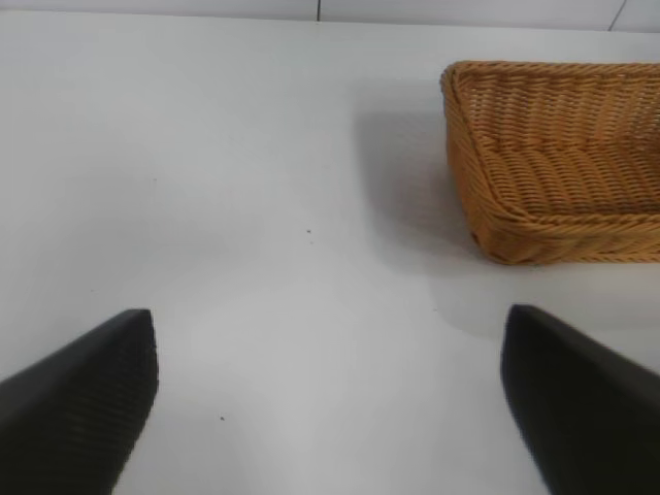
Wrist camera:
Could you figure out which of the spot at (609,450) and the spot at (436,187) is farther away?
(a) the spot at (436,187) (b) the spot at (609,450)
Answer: a
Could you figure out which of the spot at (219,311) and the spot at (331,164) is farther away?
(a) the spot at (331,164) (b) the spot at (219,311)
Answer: a
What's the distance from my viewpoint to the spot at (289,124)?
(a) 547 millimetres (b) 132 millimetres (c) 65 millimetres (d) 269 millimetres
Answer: a
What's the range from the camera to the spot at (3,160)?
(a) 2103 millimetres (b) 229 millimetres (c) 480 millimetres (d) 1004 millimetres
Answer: c
